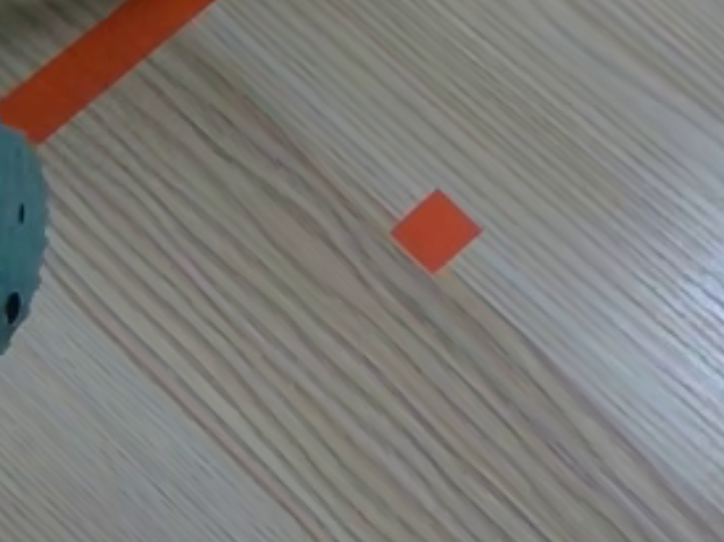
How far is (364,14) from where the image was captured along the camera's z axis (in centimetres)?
33.4

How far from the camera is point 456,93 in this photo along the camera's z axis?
0.324 meters

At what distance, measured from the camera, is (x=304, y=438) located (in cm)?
30.1

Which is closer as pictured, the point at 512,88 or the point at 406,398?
the point at 406,398

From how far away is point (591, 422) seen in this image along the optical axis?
0.966ft

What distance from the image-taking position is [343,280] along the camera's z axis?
31.2 cm

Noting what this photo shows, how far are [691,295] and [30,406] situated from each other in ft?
0.624

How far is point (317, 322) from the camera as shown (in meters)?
0.310

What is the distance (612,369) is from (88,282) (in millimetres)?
154

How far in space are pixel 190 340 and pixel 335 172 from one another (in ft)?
0.211

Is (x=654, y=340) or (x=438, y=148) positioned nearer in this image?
(x=654, y=340)

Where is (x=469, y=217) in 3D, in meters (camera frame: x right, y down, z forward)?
(0.033, -0.016, 0.314)

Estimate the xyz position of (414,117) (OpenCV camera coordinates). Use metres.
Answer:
(0.017, -0.048, 0.324)

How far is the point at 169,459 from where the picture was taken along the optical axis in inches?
11.94

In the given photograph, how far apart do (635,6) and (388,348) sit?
0.453 ft

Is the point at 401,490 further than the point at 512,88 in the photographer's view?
No

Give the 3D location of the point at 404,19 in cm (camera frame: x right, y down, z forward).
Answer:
(1.3, -8.2, 33.3)

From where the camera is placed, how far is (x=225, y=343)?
0.310 m

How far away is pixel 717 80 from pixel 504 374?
4.64 inches

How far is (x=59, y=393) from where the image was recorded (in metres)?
0.311

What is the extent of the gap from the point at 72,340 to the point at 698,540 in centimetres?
18.5
